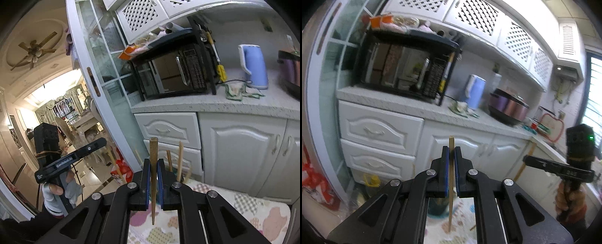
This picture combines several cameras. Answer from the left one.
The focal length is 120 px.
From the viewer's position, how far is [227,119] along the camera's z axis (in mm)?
413

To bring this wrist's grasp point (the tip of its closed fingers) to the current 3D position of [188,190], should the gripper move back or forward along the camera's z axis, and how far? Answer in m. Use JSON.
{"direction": "back", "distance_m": 0.058}

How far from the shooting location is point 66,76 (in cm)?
307.6

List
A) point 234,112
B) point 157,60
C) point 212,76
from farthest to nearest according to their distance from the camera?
point 157,60 > point 212,76 > point 234,112

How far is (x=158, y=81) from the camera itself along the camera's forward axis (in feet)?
2.162

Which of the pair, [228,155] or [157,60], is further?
[157,60]

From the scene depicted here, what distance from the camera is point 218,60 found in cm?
50.2

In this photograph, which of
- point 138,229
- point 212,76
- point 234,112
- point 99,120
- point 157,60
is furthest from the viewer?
point 99,120

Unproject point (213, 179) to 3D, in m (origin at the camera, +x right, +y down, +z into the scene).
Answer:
(0.427, 0.319, 0.661)

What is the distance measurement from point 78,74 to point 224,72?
5320 mm

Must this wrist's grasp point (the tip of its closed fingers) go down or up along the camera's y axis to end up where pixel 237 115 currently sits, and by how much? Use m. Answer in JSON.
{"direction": "up", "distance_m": 0.106}

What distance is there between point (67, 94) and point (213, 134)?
21.966 feet

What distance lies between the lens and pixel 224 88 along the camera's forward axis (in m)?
0.525

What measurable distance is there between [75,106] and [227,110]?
23.164 feet

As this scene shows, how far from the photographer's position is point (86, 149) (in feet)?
0.638

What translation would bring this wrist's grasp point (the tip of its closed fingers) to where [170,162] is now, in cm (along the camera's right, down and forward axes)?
(6.0, 5.5, 21.8)

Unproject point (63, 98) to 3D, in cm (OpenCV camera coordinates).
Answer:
(-476.1, -185.9, 467.6)

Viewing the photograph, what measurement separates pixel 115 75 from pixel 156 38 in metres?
0.410

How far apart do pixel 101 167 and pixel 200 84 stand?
174.8 centimetres

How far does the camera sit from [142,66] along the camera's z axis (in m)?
0.666

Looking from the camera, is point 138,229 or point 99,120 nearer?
point 138,229

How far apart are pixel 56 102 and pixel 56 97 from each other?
2.366 ft

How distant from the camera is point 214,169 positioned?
0.613 m

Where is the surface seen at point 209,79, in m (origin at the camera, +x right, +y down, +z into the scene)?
(0.269, -0.250, 0.451)

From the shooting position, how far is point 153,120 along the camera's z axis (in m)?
0.712

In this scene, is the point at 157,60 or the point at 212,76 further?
the point at 157,60

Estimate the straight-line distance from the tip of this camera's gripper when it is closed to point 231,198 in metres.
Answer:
0.376
